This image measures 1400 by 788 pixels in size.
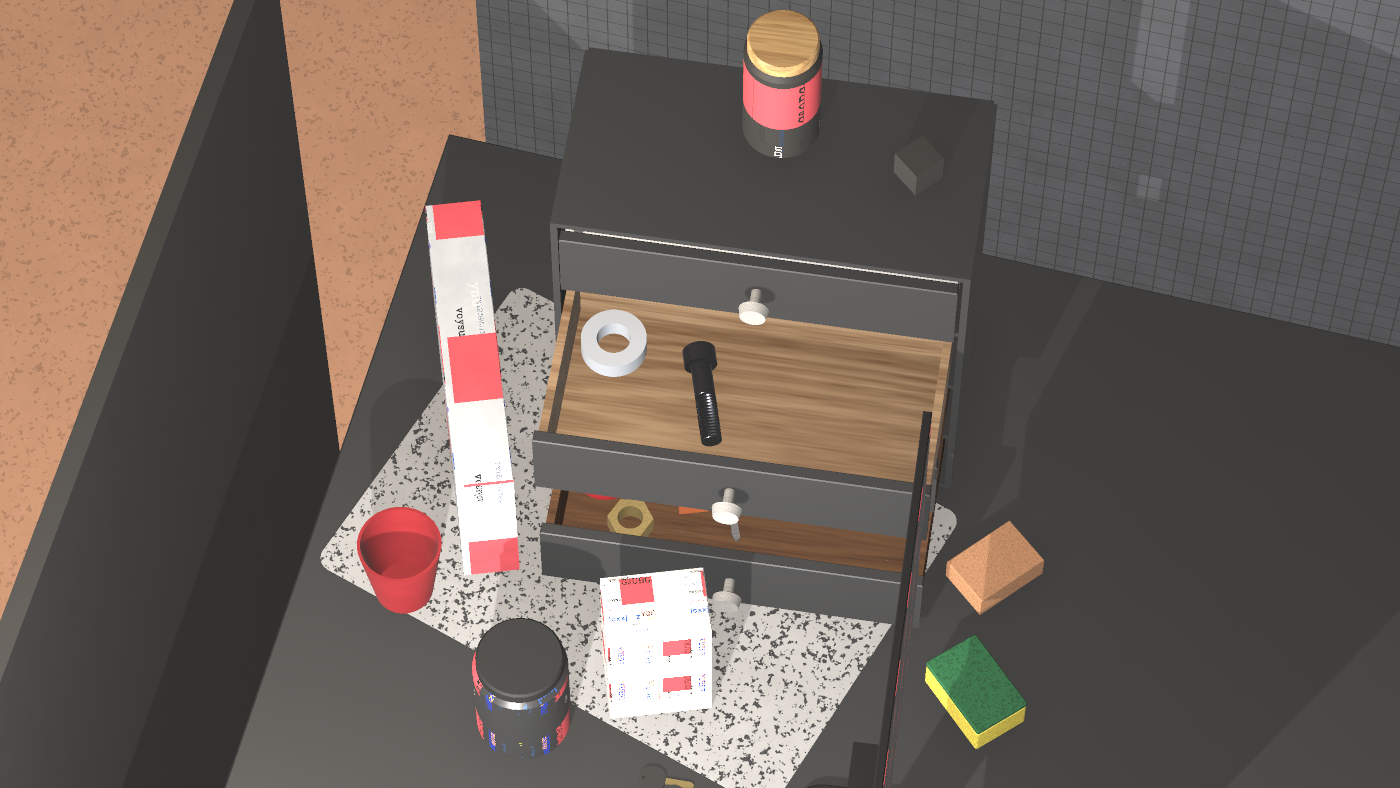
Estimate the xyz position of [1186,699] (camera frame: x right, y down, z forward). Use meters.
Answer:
(0.460, 0.289, 4.532)

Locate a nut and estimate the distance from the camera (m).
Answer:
(630, 510), 4.606 m

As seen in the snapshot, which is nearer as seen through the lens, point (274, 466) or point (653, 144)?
point (653, 144)

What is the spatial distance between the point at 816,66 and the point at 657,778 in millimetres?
704

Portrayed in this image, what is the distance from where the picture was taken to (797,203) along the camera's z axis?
434.2 centimetres

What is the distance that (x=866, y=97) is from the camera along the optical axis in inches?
173.18

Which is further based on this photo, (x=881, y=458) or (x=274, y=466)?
(x=274, y=466)

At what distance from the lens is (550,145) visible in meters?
5.083

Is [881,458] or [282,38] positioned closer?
[881,458]

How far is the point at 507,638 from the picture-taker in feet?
14.481

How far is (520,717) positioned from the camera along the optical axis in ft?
14.481

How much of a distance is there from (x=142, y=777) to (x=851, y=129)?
108.9cm

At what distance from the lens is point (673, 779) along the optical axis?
14.723 ft

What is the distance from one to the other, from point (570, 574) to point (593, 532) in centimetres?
8.0

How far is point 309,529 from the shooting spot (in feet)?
17.917

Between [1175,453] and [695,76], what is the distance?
63.6 cm

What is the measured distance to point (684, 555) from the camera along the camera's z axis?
4504mm

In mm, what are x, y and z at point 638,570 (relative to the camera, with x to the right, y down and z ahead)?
(-58, 167, 4546)
